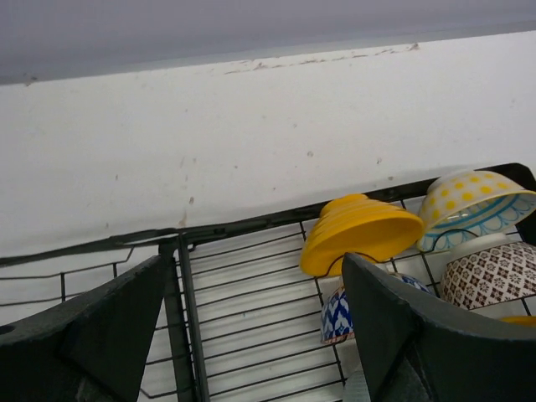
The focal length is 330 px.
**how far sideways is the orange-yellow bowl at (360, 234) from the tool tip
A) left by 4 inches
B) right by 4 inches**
B)

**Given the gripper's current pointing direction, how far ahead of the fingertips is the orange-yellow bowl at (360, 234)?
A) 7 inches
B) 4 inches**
B)

